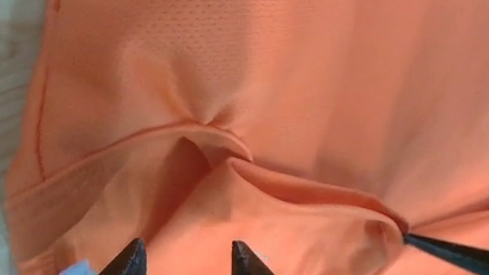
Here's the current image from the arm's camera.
Determine the left-right offset of the orange cloth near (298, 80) from the fingertips. A rough figure will do.
Right: 0.04 meters.
Along the approach vector, what's the offset from the TCP to the orange cloth? A rough figure will do.
0.05 meters.
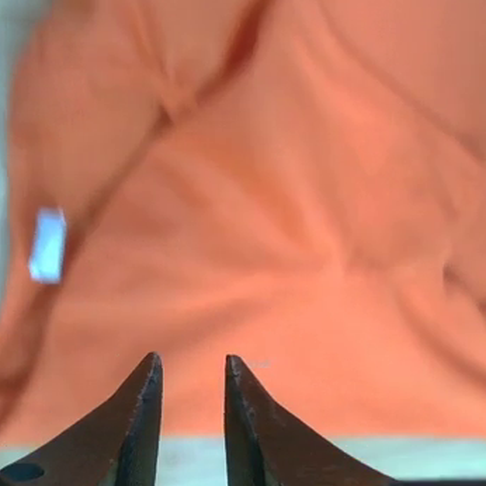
Determine the left-right offset of the orange cloth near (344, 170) from the fingertips. A rough figure will do.
Right: 0.07 meters.
Along the approach vector, what's the offset from the TCP to the orange cloth? A rough figure will do.
0.12 meters.
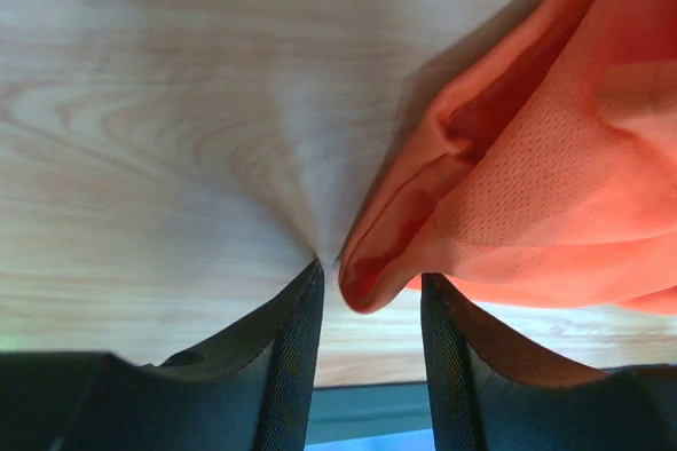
Determine the left-right offset of the orange cloth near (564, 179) from the fingertips. A rough figure will do.
Right: 0.05 meters.
